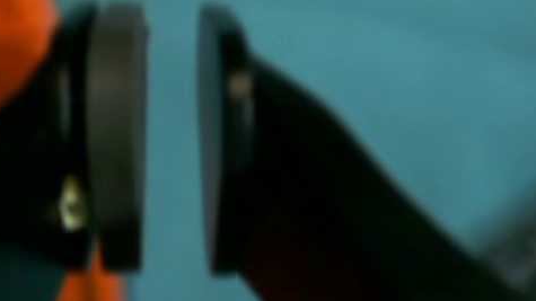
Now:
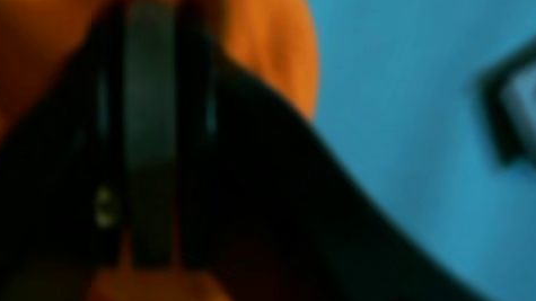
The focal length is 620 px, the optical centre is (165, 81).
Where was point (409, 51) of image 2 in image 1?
hidden
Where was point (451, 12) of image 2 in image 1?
hidden
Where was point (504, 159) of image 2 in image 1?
out of view
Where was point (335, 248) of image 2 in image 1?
on the gripper
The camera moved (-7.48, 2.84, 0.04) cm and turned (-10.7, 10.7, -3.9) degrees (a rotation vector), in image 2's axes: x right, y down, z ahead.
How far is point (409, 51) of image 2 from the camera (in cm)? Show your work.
In image 1: hidden, so can't triangulate
Estimated depth: about 20.3 cm
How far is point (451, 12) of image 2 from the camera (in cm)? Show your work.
In image 1: hidden, so can't triangulate
Estimated depth: about 20.5 cm
